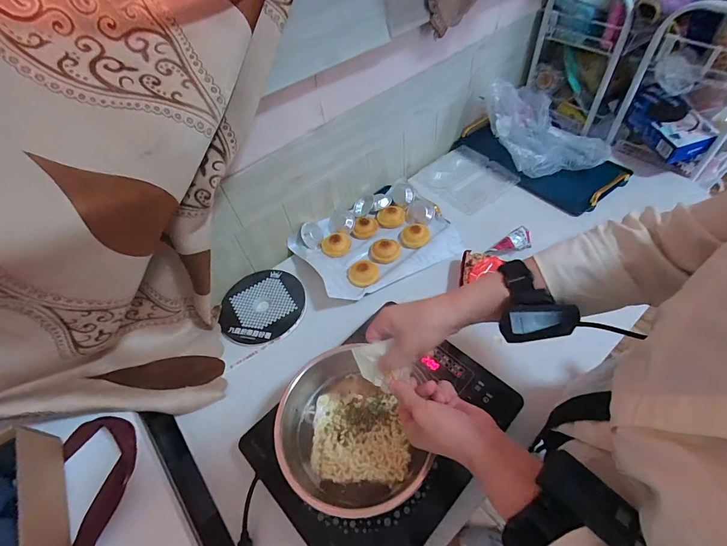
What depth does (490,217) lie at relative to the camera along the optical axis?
860 mm

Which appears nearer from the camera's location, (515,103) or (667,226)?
(667,226)

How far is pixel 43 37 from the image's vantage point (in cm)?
39.0

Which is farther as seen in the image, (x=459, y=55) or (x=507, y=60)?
(x=507, y=60)

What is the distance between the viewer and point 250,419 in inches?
24.81

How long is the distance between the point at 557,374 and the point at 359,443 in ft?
1.225

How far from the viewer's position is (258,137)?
0.635 metres

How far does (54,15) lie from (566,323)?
2.042 ft

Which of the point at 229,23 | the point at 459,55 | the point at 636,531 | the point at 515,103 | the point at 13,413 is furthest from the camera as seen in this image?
the point at 515,103

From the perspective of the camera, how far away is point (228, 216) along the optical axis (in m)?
0.691

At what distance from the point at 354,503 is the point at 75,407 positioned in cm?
44.1

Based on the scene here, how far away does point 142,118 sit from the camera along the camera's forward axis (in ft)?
1.387

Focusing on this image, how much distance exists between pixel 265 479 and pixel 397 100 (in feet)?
2.532

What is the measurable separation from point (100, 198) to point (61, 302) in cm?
16.3

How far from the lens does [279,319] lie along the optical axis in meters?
0.730

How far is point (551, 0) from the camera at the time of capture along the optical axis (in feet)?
2.950

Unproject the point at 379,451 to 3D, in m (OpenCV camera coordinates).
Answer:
(0.021, 0.239, 0.487)

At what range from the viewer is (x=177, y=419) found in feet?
2.084

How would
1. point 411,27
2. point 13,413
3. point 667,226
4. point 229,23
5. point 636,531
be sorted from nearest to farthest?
point 636,531 → point 667,226 → point 229,23 → point 13,413 → point 411,27

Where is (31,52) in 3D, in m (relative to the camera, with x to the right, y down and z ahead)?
(-0.349, -0.232, 0.381)

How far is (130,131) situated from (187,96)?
0.080 meters

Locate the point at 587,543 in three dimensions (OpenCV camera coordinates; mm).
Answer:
(173, 208, 279)
